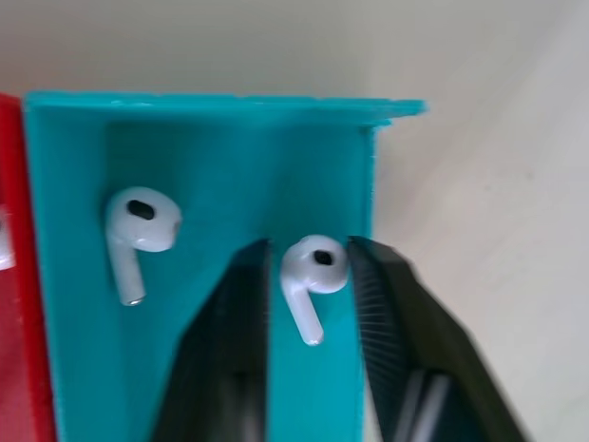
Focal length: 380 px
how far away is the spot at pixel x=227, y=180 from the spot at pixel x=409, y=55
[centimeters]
6.4 centimeters
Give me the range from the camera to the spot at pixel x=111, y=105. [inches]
2.7 inches
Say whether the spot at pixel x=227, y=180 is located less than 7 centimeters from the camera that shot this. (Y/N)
N
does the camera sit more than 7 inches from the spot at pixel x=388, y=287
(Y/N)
N
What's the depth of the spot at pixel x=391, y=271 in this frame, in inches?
3.0 inches
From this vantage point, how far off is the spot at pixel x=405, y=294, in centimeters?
7.2 centimeters
